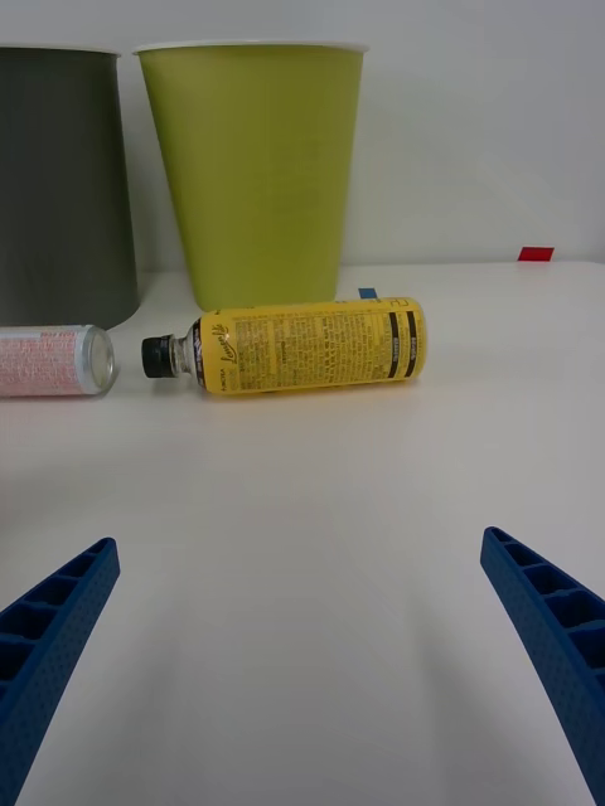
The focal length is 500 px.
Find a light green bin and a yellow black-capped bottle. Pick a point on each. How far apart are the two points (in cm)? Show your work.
Light green bin: at (257, 171), depth ≈ 41.0 cm
Yellow black-capped bottle: at (291, 344), depth ≈ 34.4 cm
Offset across the image ≈ 15.5 cm
Depth offset = 41.0 - 34.4 = 6.6 cm
Total distance = √(offset across the image² + depth offset²) = √(15.5² + 6.6²) = 16.8 cm
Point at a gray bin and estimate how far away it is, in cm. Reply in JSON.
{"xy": [62, 190], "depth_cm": 39.6}
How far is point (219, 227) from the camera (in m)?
0.444
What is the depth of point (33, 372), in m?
0.352
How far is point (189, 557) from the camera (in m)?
0.253
